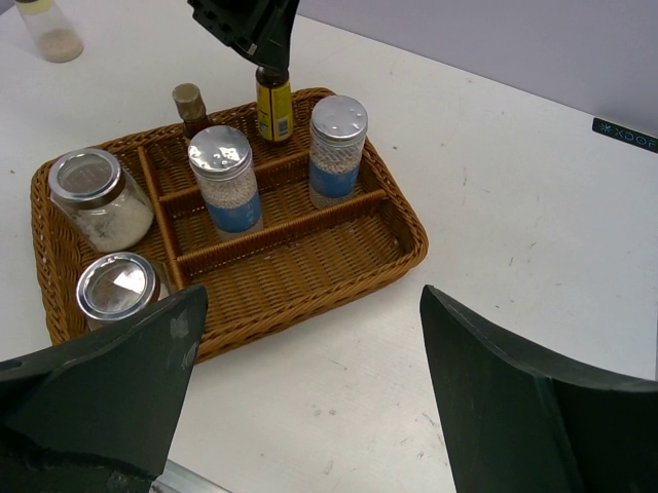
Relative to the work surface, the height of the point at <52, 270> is 5.8cm.
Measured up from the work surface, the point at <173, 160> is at 1.6cm.
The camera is 45.3cm above the work surface.
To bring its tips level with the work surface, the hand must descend 31.3cm.
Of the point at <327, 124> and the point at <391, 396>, the point at <327, 124> is higher.
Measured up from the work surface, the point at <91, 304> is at 10.8cm.
